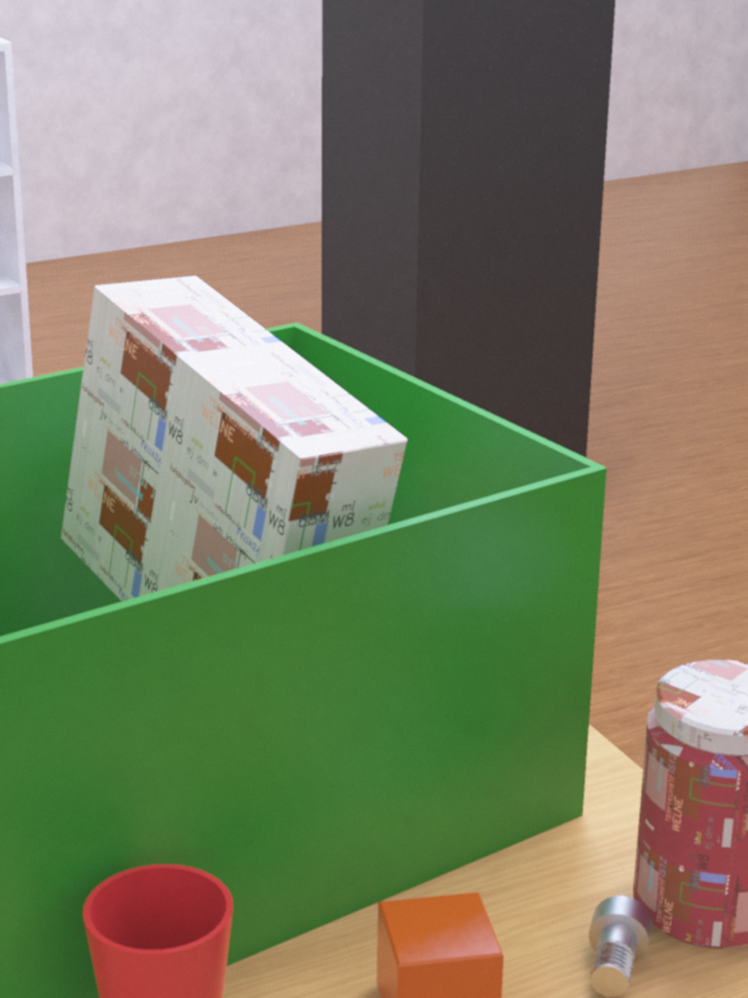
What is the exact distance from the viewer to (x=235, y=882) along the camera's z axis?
3.040 ft

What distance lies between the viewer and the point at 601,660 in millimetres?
2779

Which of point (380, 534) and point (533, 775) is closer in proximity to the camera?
point (380, 534)

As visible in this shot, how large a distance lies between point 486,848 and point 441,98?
6.461 feet

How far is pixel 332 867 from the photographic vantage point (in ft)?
3.165

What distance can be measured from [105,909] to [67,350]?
10.792 ft

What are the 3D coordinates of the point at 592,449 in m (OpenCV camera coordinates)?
(0.423, -0.095, 3.560)

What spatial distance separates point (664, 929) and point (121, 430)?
1.317 feet

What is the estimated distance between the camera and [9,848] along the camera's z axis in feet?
2.741

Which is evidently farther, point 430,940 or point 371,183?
point 371,183

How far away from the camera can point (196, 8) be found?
4673mm

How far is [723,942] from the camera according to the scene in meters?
0.953

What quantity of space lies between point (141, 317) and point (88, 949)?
340mm

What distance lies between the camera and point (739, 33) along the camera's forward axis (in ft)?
18.460

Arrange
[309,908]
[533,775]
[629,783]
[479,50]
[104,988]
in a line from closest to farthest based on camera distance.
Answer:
[104,988] → [309,908] → [533,775] → [629,783] → [479,50]

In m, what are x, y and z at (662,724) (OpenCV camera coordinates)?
(0.147, 0.115, 0.935)

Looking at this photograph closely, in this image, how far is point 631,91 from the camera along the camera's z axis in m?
5.488
